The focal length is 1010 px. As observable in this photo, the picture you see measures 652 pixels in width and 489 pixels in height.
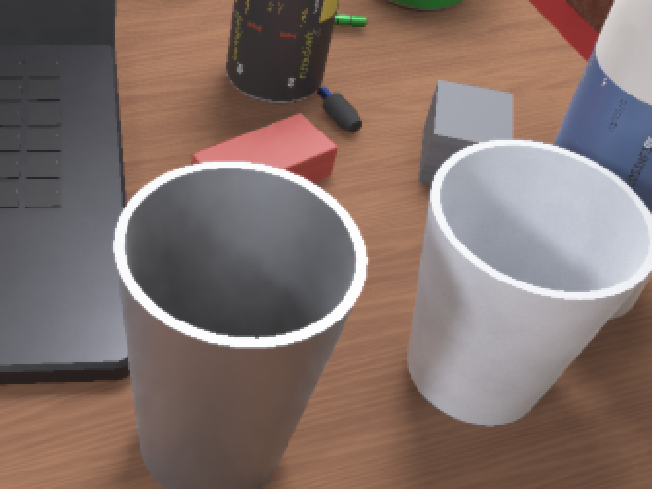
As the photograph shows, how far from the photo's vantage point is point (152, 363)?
0.308 m

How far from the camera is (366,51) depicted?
58.4cm

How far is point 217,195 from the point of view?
34.1 cm

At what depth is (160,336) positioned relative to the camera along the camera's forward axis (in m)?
0.292

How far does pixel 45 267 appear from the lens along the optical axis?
418 millimetres

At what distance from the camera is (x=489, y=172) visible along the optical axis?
0.401 meters

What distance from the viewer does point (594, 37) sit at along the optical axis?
7.534ft

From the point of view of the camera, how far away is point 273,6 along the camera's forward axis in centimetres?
49.1
